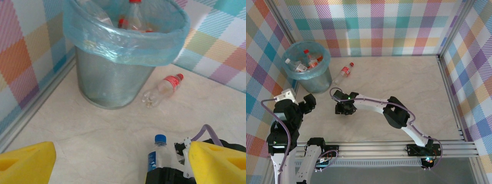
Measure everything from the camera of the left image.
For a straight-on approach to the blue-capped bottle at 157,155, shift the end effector eighty-five millimetres right and two hundred fifteen millimetres down.
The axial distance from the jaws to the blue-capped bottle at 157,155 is one hundred eighty-three millimetres.
